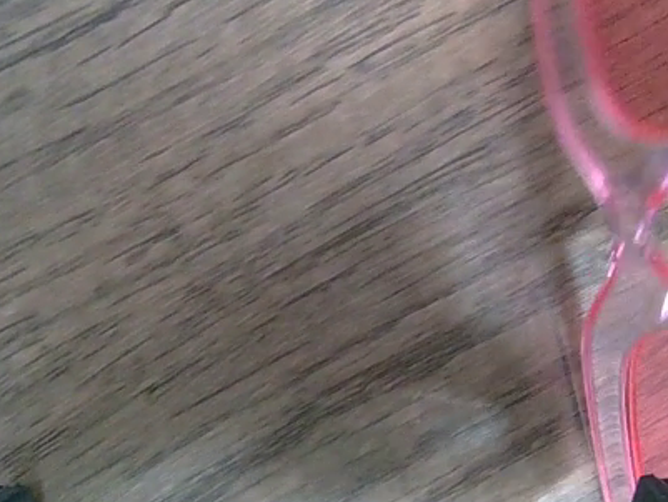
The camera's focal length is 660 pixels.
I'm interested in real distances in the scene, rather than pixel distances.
Query: How far is the spot at x=423, y=180 away from the spot at x=583, y=469? Tell me briefly.
Result: roughly 2.2 inches
Query: Depth reading at the spot at x=423, y=180? Tell me briefly.
Result: 3.8 inches or so.
Query: What's the distance between the spot at x=260, y=130 and the spot at x=119, y=304? Tell me briefly.
Result: About 1.2 inches.
